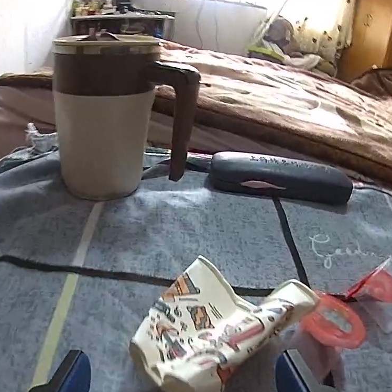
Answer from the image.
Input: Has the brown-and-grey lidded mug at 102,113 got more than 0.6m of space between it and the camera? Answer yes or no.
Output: No.
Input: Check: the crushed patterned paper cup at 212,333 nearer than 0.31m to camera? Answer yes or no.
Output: Yes.
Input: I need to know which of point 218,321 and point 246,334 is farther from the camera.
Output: Point 218,321.
